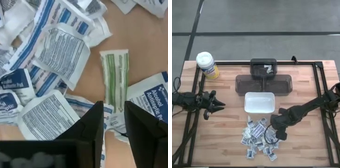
Operator: Is the alcohol prep packet located at [156, 96] left or right of the robot hand?
Robot: right
Operator: How should I move — left/right, up/down — so the gripper aims at the green-printed packet located at [114, 74]? (in centimeters) Number only. Use signs: + is right and down.
Robot: -0.1, -1.6
Operator: How far does the TCP still need to travel forward to reach the level of the green-printed packet located at [114, 74]? (in centimeters) Number only.
Robot: 3.5
Operator: Distance from the jaw tips to the alcohol prep packet located at [156, 96] along the approach axis? (in centimeters) Number only.
Robot: 2.6
